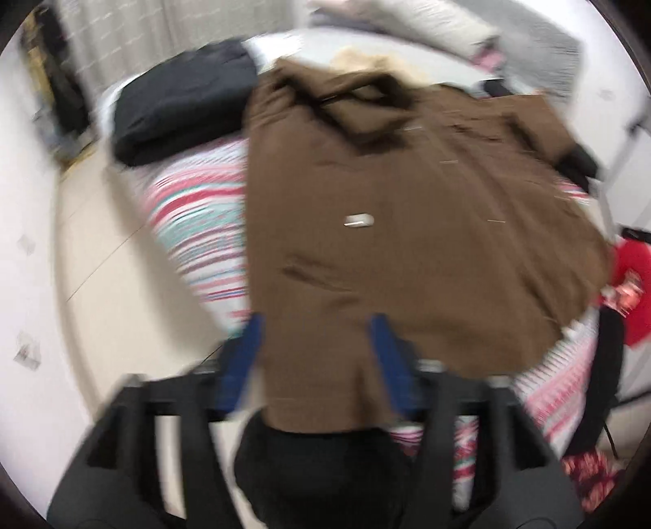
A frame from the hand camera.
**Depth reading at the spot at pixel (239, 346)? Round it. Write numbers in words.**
Nine centimetres

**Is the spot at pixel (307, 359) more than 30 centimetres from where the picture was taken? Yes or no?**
No

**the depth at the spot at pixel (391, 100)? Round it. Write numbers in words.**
Twenty-five centimetres

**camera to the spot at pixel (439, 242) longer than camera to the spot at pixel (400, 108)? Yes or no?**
No

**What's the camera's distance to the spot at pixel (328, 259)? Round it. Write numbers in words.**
Eighteen centimetres

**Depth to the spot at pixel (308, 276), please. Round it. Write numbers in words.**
Eighteen centimetres

